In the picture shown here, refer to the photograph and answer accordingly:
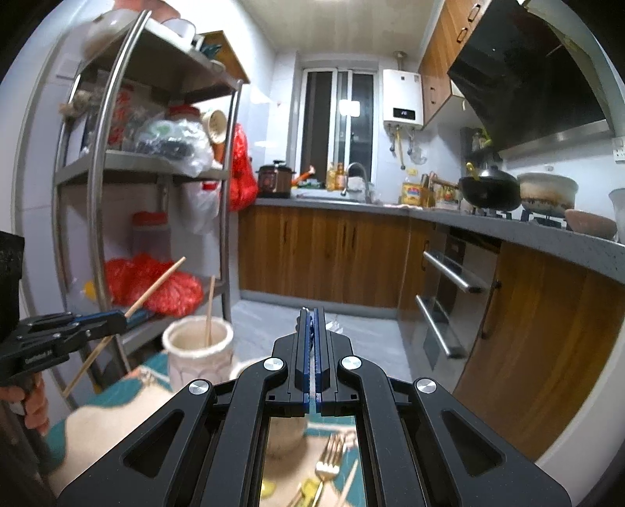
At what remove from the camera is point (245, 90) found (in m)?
1.416

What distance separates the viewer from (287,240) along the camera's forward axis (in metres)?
1.630

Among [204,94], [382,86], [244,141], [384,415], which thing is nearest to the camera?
[384,415]

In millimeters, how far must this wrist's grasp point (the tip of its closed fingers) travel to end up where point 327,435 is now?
218

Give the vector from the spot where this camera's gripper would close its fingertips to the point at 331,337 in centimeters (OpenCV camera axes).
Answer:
(0.6, -0.4, -3.4)

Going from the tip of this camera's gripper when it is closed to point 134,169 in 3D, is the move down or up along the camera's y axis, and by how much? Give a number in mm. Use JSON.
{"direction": "up", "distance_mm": 237}

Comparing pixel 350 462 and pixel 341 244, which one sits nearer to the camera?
pixel 350 462

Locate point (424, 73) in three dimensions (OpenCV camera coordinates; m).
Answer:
(0.914, -1.529, 1.384)

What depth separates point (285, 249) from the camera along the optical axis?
1.648 m

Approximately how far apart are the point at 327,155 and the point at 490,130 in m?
1.473

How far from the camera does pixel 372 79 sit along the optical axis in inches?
72.55

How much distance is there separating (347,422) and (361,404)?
0.265 metres

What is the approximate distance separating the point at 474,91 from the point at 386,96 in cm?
94.2

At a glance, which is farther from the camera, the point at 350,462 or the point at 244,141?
the point at 244,141

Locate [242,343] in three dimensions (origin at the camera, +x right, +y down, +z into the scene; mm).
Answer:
(-404, 482, 1263)

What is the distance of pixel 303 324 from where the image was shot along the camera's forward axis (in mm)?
105

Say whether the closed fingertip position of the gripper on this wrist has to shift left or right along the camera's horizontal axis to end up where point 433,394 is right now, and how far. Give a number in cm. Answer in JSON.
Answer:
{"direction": "right", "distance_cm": 3.6}

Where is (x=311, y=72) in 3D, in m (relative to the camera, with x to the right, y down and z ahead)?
(-0.022, -1.900, 1.918)

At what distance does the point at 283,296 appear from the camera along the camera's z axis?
1.737 meters

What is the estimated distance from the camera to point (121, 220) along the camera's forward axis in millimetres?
683

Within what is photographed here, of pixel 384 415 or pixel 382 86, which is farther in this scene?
pixel 382 86

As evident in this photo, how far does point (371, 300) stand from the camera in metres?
1.619

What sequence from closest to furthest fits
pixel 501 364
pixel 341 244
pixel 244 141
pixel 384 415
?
pixel 384 415, pixel 501 364, pixel 244 141, pixel 341 244

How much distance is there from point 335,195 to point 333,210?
0.512 m

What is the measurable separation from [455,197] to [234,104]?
1549 millimetres

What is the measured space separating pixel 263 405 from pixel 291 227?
5.145 feet

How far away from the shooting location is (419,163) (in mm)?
1806
